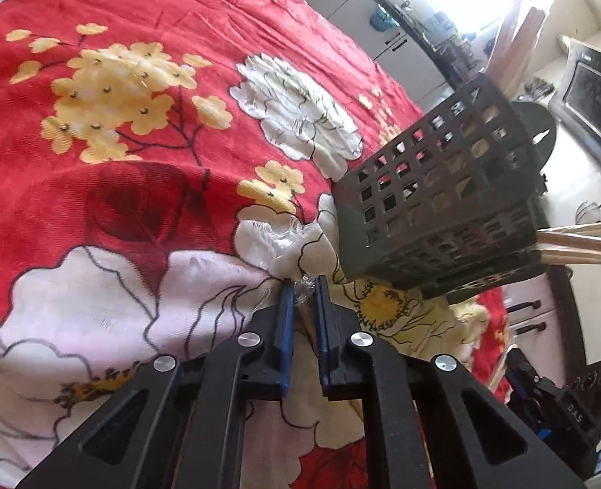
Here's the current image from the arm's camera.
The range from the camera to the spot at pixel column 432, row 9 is 1.317 metres.
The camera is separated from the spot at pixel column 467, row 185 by 0.101 metres.
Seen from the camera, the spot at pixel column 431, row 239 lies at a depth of 0.115 metres.
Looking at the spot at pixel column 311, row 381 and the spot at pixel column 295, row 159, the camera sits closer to the spot at pixel column 311, row 381.
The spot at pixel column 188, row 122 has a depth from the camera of 0.109 metres.
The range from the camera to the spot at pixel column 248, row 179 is 0.121 metres.
